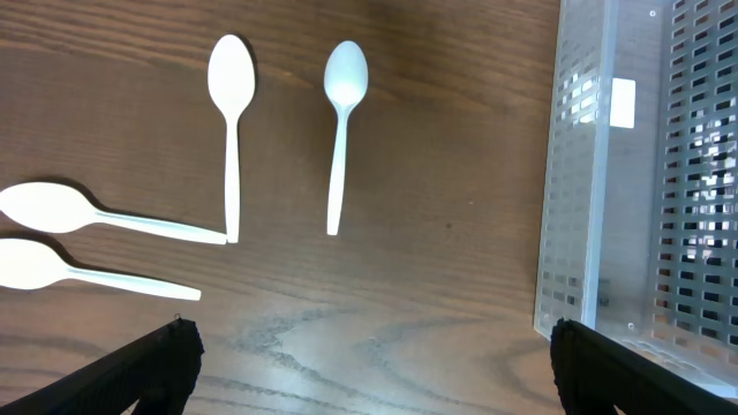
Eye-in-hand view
**Question:** How far is the container located at column 646, row 172 displaced sideways from the gripper fingers? In millimetres, please. No need to be exact.
**Answer:** 251 mm right

**Question:** The container located at column 646, row 172: how far in front of the fingers, along the direction the hand points? In millimetres, please. No need to be exact.
**Answer:** 250 mm

